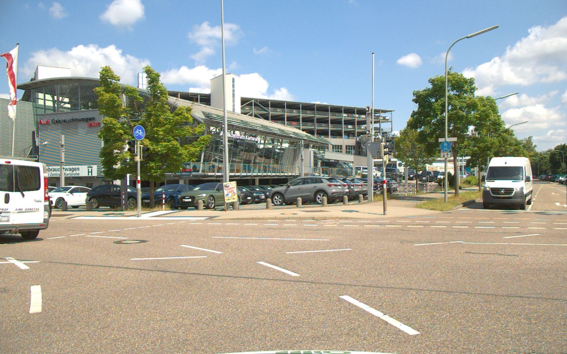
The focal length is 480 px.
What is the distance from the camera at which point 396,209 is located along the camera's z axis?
23198 millimetres

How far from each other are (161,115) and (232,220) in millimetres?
6605

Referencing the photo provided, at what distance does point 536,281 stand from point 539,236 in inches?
247

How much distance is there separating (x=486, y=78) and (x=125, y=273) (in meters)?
26.6

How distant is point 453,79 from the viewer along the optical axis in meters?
29.9

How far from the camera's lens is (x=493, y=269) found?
26.1ft

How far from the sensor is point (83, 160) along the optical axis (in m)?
48.8

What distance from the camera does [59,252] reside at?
10535 mm

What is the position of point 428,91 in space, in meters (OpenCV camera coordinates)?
(8.96, -5.01, 30.50)

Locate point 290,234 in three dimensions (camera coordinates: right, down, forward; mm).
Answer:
(73, 1654, 13681)

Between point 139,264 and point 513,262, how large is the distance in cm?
707

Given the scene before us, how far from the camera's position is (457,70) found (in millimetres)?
30132

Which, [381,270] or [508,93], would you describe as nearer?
[381,270]

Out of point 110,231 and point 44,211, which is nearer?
point 44,211

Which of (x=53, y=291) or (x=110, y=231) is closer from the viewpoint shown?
(x=53, y=291)

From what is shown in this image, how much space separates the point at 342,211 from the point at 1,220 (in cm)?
1419

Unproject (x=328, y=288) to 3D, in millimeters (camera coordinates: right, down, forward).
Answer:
(577, 1560, 6849)

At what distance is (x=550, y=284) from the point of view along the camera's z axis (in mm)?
6775

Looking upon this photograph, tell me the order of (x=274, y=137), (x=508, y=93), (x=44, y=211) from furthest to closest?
(x=274, y=137)
(x=508, y=93)
(x=44, y=211)

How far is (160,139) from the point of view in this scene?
73.2 ft

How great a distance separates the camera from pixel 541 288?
662 centimetres

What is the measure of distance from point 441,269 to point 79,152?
47.6 m

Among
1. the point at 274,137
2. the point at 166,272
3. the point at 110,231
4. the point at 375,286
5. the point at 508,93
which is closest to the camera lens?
the point at 375,286
